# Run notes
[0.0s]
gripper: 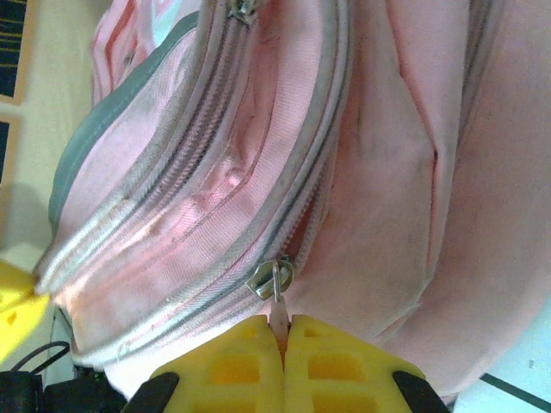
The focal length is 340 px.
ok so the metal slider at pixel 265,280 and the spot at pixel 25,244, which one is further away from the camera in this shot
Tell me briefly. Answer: Probably the spot at pixel 25,244.
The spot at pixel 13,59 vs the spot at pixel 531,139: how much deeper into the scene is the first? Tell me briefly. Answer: Roughly 0.429 metres farther from the camera.
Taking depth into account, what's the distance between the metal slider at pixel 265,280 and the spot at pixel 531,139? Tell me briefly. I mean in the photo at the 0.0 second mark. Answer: I get 0.110 metres.
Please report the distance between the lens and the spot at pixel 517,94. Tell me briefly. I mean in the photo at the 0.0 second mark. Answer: I'd estimate 0.125 metres.
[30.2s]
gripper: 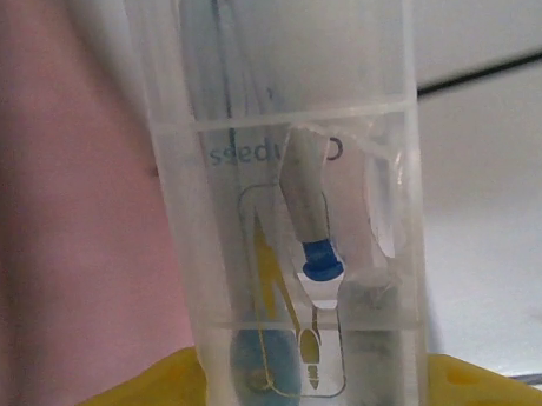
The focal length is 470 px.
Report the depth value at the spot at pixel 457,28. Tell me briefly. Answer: That's 0.137 metres.
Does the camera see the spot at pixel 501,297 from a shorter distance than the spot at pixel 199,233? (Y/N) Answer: N.
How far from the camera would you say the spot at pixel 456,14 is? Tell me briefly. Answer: I'd estimate 0.137 metres.
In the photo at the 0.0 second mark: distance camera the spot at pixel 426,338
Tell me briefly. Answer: Maybe 0.133 metres.
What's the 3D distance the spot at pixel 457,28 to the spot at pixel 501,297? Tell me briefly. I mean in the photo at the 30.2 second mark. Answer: ~0.086 metres
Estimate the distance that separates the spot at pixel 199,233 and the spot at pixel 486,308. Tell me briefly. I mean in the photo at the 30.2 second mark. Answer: Roughly 0.110 metres.
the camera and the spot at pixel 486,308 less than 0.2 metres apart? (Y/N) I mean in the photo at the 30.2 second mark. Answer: Y.
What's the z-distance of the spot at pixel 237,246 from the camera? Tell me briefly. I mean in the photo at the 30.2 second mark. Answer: Around 0.078 metres.
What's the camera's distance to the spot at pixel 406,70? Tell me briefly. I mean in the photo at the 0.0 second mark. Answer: Its depth is about 0.112 metres.
